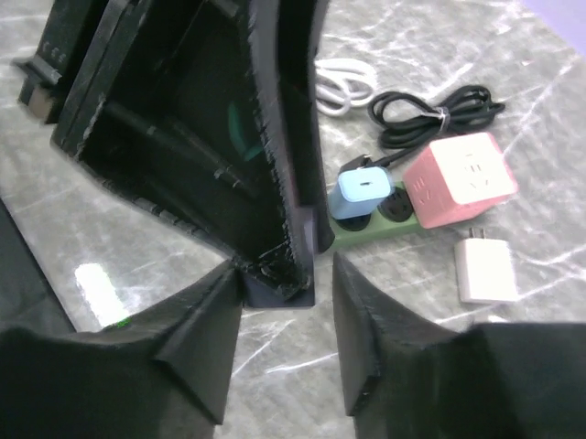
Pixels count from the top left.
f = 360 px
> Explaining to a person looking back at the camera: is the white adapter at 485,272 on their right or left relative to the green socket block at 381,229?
left
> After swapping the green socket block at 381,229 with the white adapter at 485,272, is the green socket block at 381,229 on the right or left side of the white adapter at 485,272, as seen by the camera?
right
